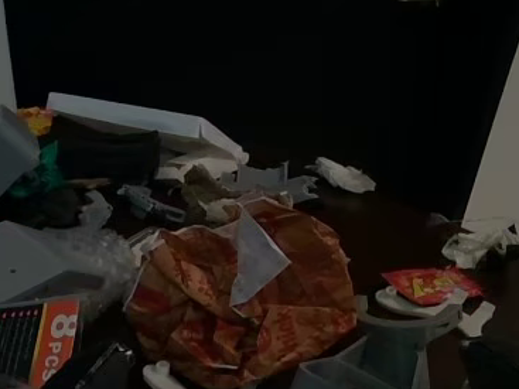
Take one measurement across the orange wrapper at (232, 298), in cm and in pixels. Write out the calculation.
Actual span ≈ 13.4 cm
Opposite edges: (136, 332), (347, 259)
Span in pixels = sqrt((347 - 136)^2 + (332 - 259)^2) = 223 px
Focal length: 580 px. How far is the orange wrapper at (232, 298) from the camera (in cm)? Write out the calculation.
Depth = focal length * actual span / span in pixels = 580 * 13.4 / 223 = 34.9 cm
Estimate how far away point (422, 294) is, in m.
0.423
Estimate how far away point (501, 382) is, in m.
0.096
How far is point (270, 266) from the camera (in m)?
0.305
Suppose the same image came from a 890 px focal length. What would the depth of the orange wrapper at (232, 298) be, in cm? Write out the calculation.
Depth = focal length * actual span / span in pixels = 890 * 13.4 / 223 = 53.5 cm
